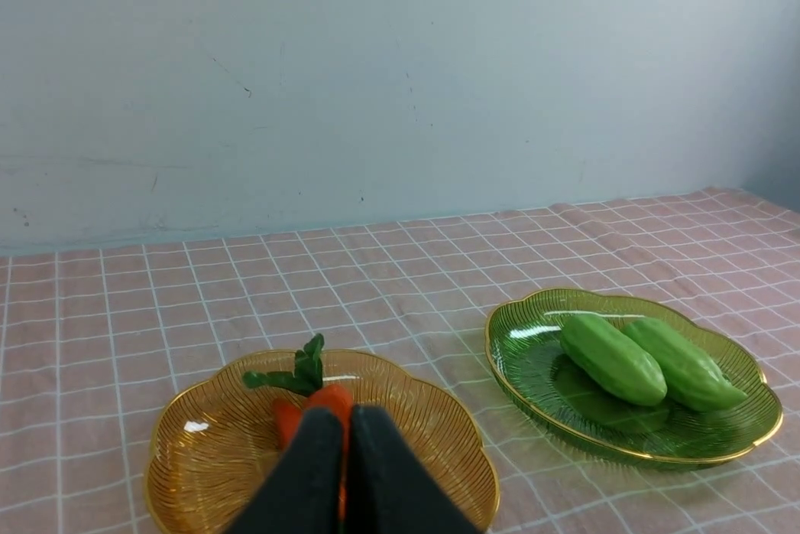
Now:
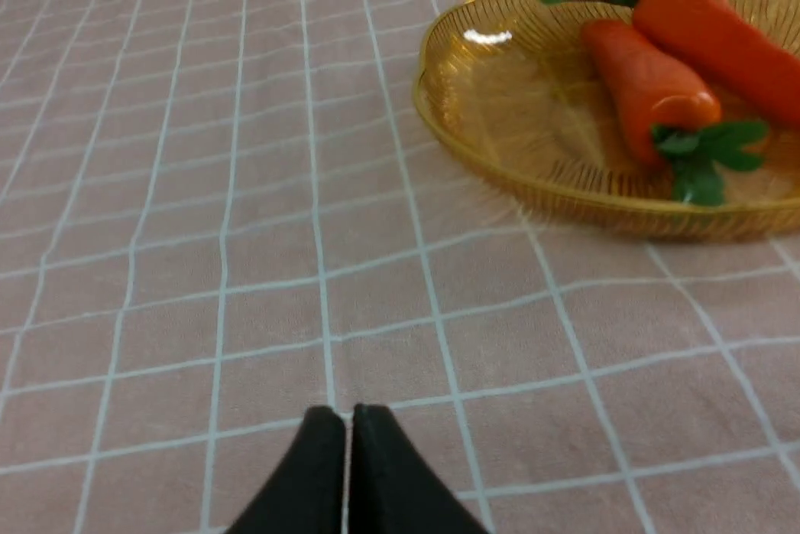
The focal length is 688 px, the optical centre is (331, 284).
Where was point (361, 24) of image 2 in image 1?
[108, 372]
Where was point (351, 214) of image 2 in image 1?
out of view
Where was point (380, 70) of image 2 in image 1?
[121, 425]
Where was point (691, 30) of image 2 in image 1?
hidden
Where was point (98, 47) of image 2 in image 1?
out of view
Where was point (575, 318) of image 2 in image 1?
out of view
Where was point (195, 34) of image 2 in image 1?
out of view
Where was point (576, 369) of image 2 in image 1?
out of view
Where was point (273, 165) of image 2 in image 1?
[23, 529]
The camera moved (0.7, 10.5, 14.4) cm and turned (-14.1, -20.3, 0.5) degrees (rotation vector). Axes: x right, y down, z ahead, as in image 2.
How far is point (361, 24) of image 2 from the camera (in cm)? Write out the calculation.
In image 1: (108, 372)
Lens distortion: small
With the camera's turn undone = (108, 372) rotated by (14.1, 20.3, -0.5) degrees = (360, 201)
Parallax in y = 201 - 24 = 177 px
Pixels from centre = 201 - 284 = -83 px
Depth = (focal length * move down - pixels from centre * move ahead) / parallax = (688 * 10.5 - (-83) * 14.4) / 177 = (7224 - (-1195.2)) / 177 = 8419.2 / 177 = 47.6 cm
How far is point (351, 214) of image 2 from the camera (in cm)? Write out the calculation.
In image 1: out of view, so can't triangulate
Estimated depth ≈ 33.7 cm
